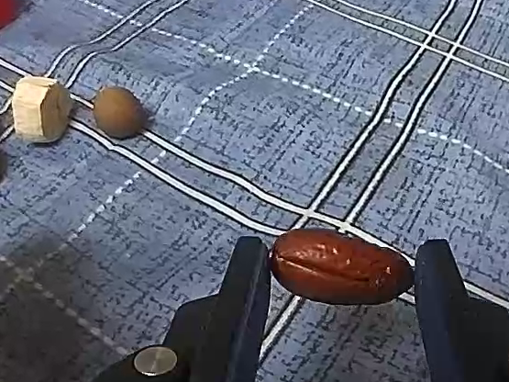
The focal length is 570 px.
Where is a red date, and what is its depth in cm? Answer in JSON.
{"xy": [340, 265], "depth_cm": 11.6}
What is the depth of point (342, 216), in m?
0.220
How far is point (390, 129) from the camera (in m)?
0.264
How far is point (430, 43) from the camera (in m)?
0.322
